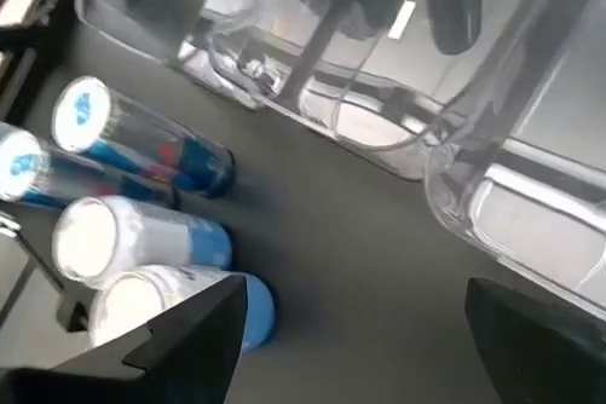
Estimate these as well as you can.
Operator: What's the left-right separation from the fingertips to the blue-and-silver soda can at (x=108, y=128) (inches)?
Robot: left by 5.9 inches
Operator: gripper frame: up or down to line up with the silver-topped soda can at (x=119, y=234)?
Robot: down
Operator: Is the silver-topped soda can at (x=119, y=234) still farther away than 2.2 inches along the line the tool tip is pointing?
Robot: yes
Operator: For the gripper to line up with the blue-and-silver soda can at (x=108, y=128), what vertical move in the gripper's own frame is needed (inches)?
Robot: up by 0.9 inches
